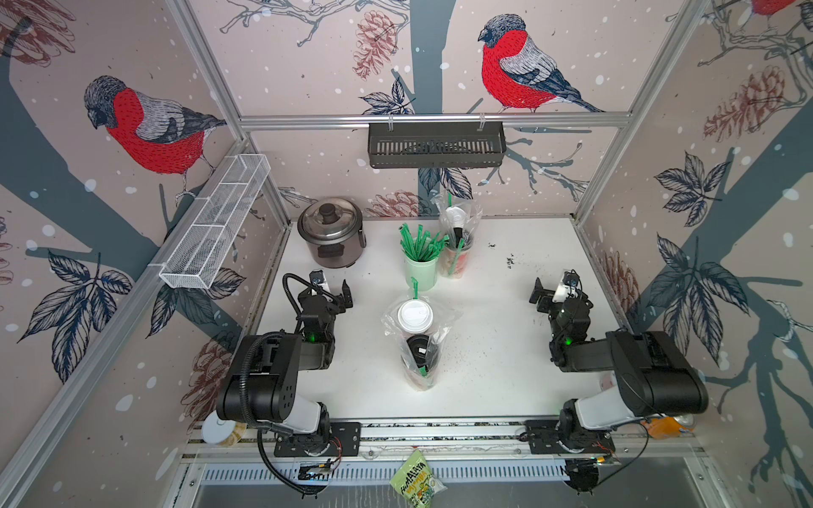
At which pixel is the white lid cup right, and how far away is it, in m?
(457, 215), 0.996 m
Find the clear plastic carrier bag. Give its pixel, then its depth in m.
(459, 216), 0.992 m
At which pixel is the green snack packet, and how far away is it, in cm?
(414, 477), 69.5 cm
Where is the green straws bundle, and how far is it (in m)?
(423, 247), 0.980 m
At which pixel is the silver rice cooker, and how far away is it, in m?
(333, 233), 0.938 m
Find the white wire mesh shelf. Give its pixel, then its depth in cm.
(241, 175), 93.1 cm
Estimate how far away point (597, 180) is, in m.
1.117
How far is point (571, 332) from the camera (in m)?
0.708
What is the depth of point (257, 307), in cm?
104.6
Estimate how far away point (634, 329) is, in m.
0.977
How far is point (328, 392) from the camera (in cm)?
82.7
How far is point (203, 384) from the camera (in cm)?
81.3
